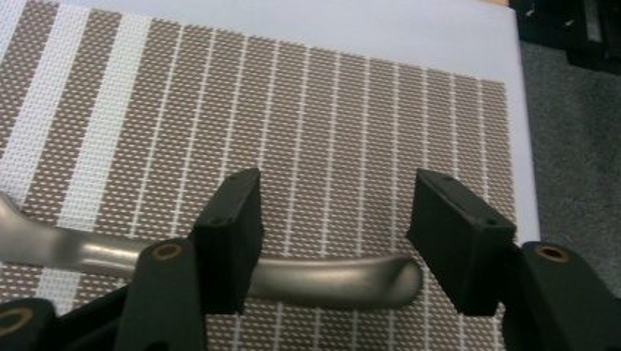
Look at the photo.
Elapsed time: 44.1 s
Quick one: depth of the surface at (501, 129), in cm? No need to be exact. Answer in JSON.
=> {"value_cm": 14}
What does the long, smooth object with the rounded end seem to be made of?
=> It seems to be made of metal.
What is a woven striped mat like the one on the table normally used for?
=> Protecting a table under dishes
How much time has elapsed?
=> 44.1 s
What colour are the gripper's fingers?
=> Black
